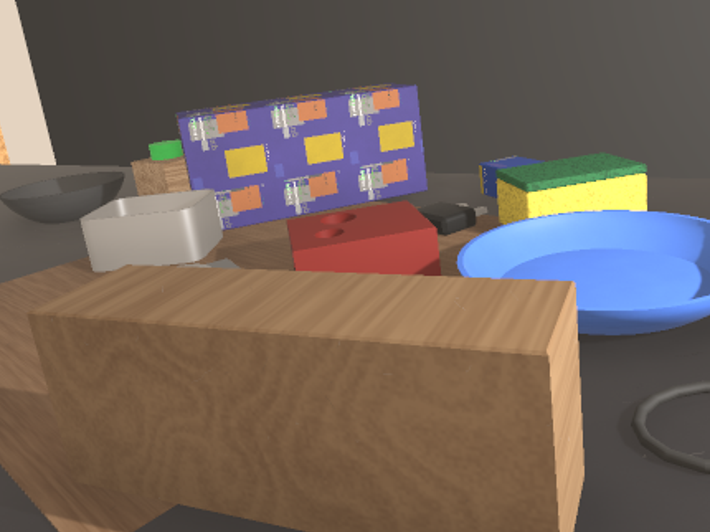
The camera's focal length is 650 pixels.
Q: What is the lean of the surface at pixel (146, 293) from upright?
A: 90°
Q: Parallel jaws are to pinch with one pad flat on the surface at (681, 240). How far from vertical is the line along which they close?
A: 44°
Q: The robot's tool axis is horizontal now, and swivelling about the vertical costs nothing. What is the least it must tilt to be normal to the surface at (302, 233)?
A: 90°
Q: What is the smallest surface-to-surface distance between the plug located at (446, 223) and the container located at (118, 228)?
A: 15 centimeters
